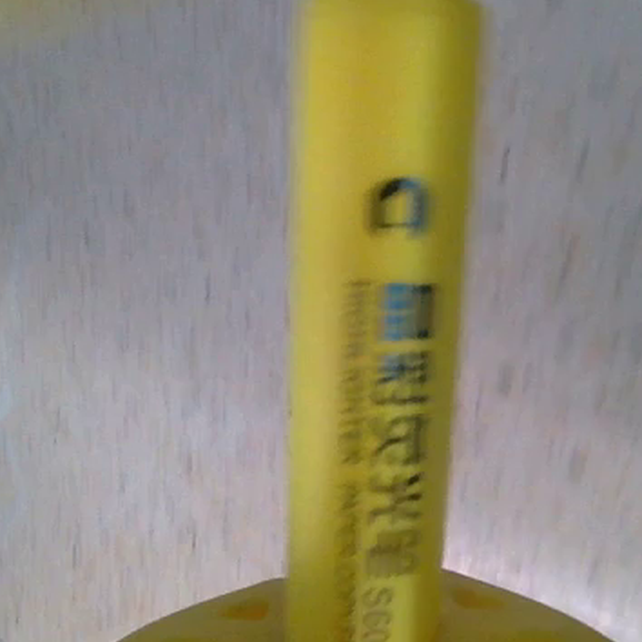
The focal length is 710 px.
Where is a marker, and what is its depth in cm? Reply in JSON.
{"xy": [387, 73], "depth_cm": 5.5}
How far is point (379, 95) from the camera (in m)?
0.056
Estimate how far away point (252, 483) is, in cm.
21.3
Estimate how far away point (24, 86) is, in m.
0.295
